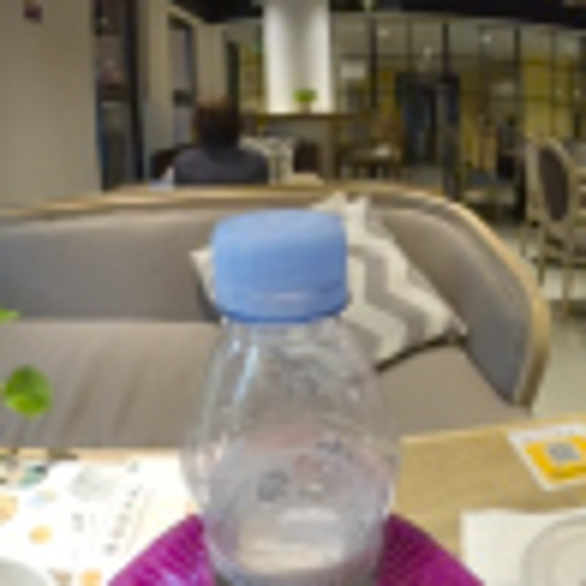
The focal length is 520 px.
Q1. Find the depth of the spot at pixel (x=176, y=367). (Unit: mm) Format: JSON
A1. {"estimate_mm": 1146}

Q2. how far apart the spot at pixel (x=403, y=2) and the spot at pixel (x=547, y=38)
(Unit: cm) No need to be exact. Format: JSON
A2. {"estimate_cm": 191}

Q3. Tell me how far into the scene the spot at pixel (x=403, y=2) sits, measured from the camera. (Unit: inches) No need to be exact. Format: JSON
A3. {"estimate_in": 202}

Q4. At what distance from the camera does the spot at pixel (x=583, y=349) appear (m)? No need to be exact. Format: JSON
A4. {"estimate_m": 2.26}

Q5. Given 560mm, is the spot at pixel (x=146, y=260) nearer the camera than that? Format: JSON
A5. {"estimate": false}

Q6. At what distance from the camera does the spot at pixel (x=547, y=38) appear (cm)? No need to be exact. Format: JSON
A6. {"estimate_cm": 535}

